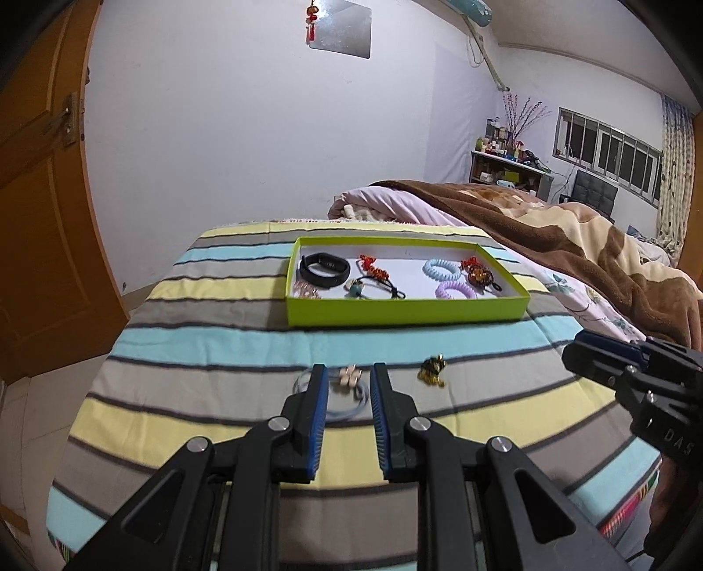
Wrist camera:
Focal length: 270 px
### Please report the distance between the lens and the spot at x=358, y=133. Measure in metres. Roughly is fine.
1.33 m or so.

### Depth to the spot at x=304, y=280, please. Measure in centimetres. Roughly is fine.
32 cm.

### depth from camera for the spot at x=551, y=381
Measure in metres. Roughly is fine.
About 0.21 m from the camera.

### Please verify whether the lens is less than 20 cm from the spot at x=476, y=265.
No

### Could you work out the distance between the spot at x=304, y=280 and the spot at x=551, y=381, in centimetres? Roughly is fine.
My estimate is 30 cm.

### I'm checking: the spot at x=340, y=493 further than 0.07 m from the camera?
Yes

